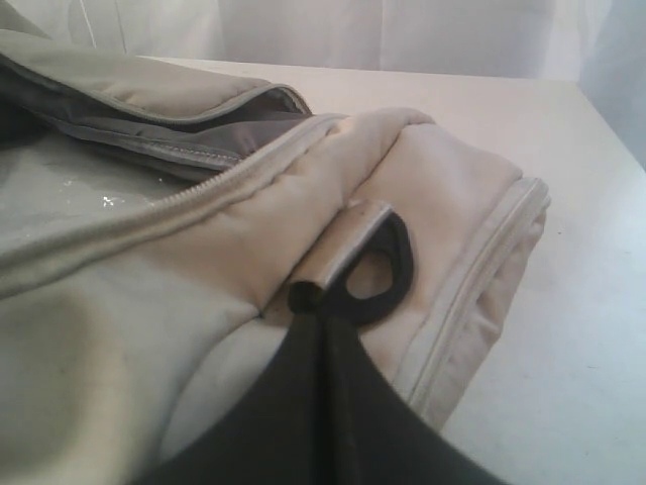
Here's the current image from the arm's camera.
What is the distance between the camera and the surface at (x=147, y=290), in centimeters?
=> roughly 12.0 cm
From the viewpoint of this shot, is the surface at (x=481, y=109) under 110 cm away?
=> yes
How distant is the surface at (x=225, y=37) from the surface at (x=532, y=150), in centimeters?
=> roughly 49.9 cm
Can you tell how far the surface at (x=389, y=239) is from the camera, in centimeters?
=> roughly 15.7 cm
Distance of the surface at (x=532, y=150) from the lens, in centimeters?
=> roughly 50.9 cm
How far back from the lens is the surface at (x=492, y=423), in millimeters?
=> roughly 265 mm
